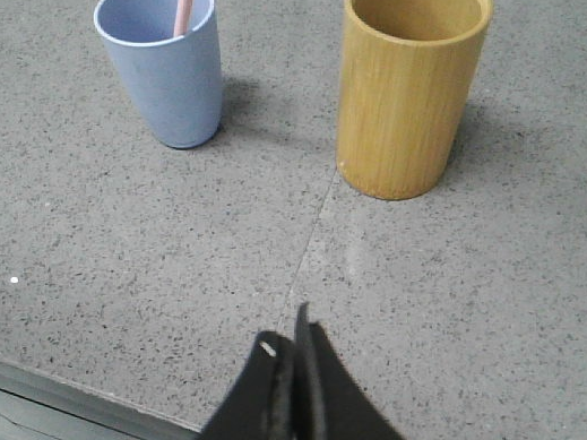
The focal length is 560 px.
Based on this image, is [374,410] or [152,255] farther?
[152,255]

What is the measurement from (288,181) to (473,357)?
0.570 feet

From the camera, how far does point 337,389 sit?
87mm

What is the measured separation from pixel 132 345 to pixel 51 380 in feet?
0.16

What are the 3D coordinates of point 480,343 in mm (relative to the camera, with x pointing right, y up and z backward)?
(110, -72, -332)

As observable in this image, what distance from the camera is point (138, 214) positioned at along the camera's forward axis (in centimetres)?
39.7

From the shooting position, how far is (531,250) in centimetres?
36.8

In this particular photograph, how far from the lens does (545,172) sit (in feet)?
1.33

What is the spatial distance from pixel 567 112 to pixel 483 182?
103mm

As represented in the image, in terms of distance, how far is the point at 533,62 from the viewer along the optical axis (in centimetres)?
47.8

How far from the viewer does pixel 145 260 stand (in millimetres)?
373

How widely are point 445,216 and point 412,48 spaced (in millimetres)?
135

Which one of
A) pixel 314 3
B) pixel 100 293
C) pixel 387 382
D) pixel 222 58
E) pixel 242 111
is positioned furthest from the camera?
pixel 314 3

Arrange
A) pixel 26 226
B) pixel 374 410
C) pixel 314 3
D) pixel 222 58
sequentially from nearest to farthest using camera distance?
1. pixel 374 410
2. pixel 26 226
3. pixel 222 58
4. pixel 314 3

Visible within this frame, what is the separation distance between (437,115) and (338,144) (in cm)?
8.1

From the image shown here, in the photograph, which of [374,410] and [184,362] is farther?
[184,362]

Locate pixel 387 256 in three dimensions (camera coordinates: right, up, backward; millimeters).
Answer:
(62, -24, -369)

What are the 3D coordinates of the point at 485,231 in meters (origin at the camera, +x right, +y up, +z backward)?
(0.129, -0.008, -0.378)

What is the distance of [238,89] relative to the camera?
1.549ft

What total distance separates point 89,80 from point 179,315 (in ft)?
0.83

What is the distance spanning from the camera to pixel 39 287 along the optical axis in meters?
0.36

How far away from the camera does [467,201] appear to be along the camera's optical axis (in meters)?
0.39

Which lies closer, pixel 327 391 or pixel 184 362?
pixel 327 391
